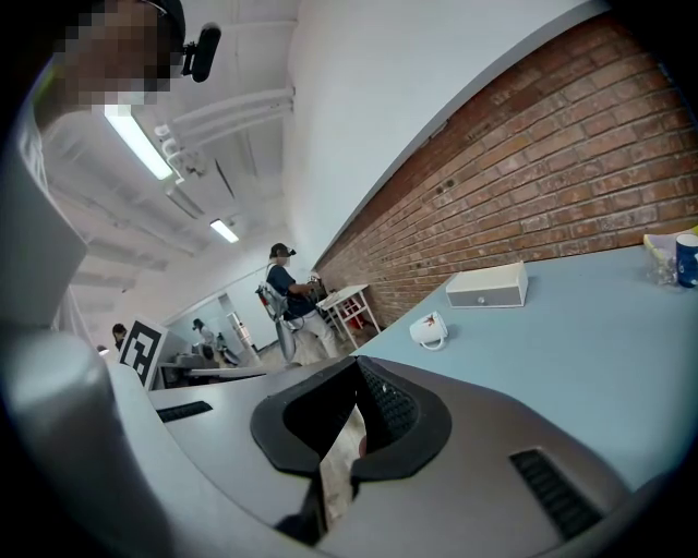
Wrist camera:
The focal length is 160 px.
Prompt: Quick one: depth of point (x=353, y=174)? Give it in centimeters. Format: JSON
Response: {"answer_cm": 98.7}

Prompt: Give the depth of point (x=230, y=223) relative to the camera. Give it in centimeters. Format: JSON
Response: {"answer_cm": 285.8}

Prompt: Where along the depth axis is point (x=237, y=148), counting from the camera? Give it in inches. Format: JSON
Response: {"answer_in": 62.9}

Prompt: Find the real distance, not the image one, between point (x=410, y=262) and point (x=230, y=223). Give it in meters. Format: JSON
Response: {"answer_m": 3.602}

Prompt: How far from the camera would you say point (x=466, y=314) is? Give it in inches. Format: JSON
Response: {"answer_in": 18.1}

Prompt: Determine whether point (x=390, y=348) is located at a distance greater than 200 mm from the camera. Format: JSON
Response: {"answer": true}

